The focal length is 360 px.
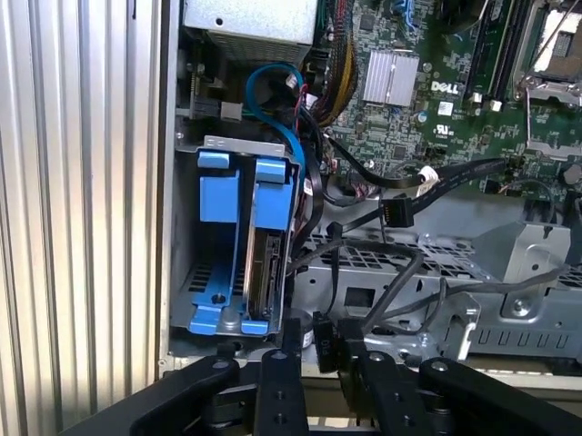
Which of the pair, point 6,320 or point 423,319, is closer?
point 423,319

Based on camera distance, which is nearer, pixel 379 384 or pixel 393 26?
pixel 379 384

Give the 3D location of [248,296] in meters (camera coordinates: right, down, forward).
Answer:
(-0.027, 0.047, 0.225)

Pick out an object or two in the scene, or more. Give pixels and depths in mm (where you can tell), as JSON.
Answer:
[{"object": "grey metal cage", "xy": [509, 263], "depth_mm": 292}, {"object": "black plug", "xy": [397, 212], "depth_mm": 172}, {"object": "blue cable", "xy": [251, 94]}, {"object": "green motherboard", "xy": [427, 119], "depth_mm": 333}, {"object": "disk", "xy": [261, 273], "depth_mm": 221}]

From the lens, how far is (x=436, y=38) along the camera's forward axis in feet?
1.024

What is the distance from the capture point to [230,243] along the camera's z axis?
0.354m

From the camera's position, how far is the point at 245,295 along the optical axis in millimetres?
231

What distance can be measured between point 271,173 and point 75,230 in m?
0.267

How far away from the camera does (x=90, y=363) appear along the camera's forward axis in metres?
0.403

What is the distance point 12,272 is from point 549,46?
22.20 inches

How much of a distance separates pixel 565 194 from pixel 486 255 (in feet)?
0.424

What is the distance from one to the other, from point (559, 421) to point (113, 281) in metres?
0.386

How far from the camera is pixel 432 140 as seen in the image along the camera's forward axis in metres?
0.339

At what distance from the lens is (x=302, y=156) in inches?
9.59

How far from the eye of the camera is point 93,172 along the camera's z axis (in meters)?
0.344

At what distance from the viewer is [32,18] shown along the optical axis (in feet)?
1.000

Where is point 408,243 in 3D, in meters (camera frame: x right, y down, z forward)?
(0.118, 0.022, 0.362)

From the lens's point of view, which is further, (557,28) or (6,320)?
(6,320)
